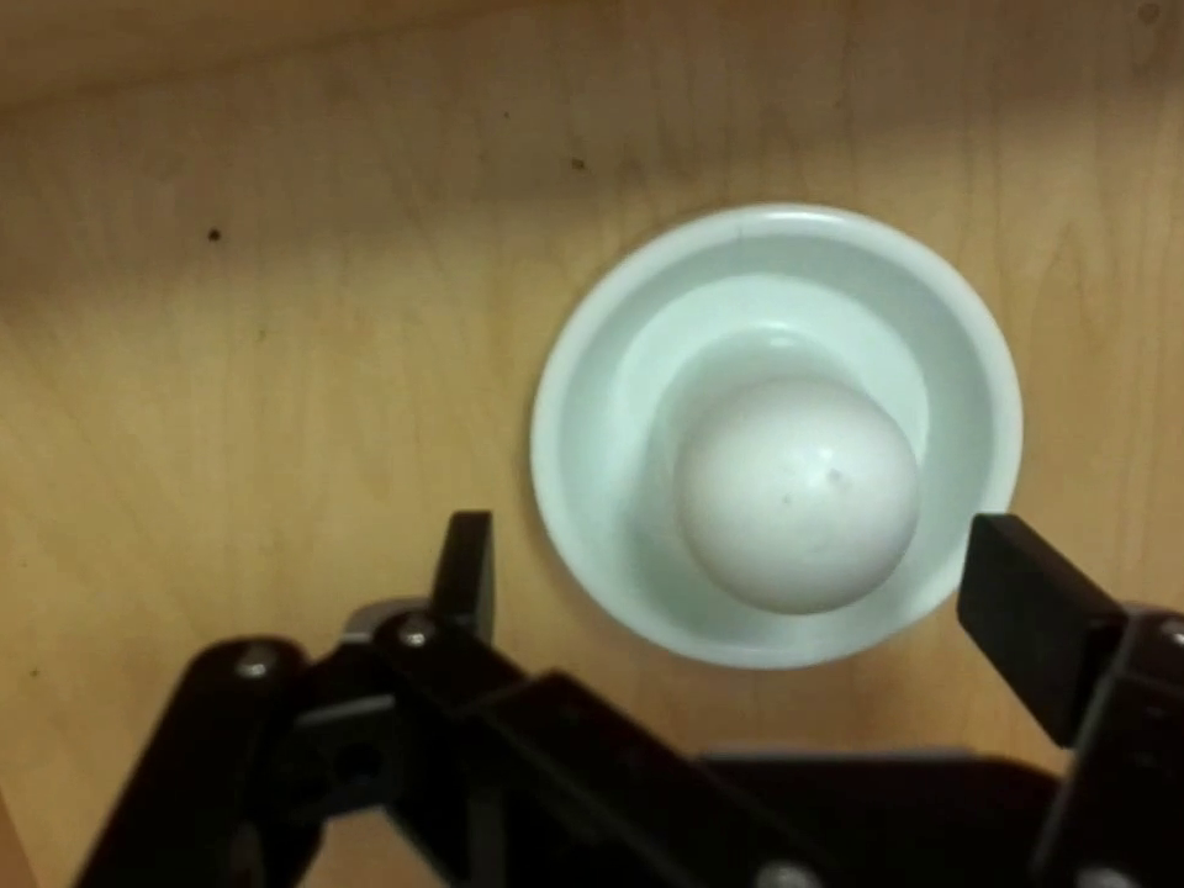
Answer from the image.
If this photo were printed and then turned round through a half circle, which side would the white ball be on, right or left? left
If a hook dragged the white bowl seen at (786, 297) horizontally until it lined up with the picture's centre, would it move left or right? left
